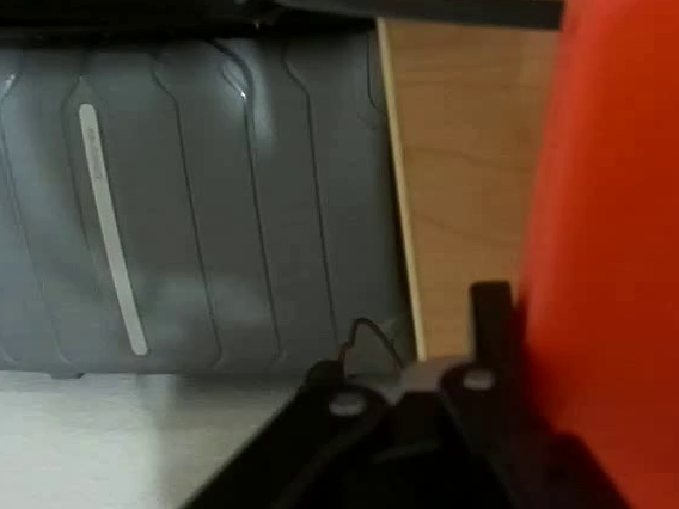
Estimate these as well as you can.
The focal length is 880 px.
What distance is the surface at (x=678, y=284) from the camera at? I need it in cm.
Approximately 13.2 centimeters.

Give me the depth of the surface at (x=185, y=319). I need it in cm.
Approximately 92.1 centimeters.

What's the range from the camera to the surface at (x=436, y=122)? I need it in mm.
Approximately 200 millimeters.

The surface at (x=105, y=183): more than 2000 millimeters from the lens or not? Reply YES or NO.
NO.

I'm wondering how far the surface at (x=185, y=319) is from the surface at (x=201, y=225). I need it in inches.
Approximately 4.2 inches.

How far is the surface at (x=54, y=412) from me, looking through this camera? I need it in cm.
Approximately 100.9 centimeters.

